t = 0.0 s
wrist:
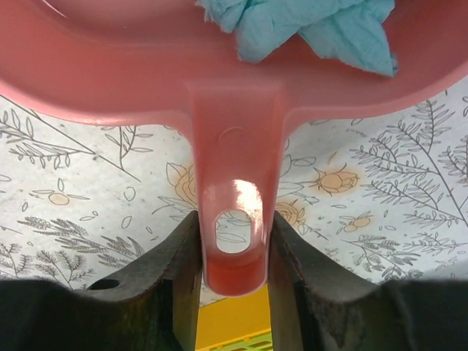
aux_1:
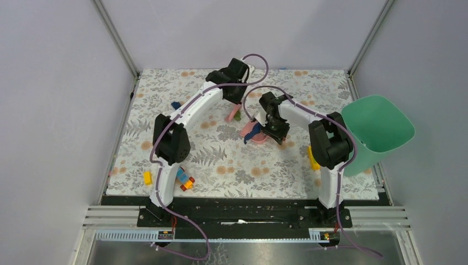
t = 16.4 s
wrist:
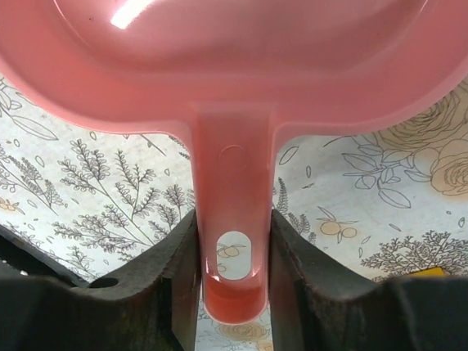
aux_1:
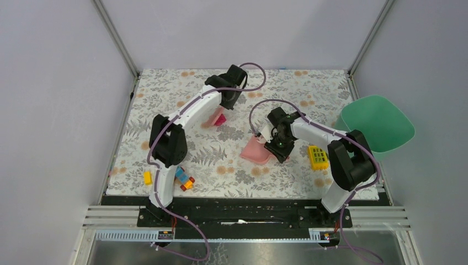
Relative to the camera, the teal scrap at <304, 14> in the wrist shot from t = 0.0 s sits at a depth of 89 mm.
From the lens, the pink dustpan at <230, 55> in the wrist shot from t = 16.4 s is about 124 mm away.
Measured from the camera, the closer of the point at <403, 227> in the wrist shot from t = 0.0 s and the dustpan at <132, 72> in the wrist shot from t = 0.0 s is the dustpan at <132, 72> in the wrist shot from t = 0.0 s.
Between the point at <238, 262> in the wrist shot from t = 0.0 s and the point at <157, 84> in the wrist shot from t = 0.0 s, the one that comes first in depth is the point at <157, 84> in the wrist shot from t = 0.0 s.
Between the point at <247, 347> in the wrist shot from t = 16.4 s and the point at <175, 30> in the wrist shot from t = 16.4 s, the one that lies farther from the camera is the point at <247, 347> in the wrist shot from t = 16.4 s.
